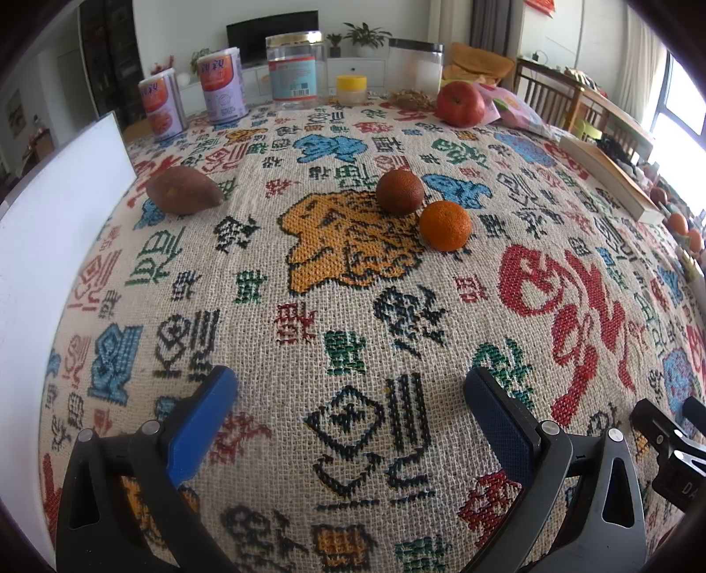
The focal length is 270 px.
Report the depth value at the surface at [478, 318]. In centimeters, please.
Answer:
About 12.8 centimeters
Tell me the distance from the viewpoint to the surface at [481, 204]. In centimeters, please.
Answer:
About 18.8 centimeters
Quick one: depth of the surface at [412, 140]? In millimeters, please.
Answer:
About 257 millimeters
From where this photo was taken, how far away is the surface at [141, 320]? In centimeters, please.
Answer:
About 12.7 centimeters
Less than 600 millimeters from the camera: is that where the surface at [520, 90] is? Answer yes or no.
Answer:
No
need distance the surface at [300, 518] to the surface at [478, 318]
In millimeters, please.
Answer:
About 123 millimeters
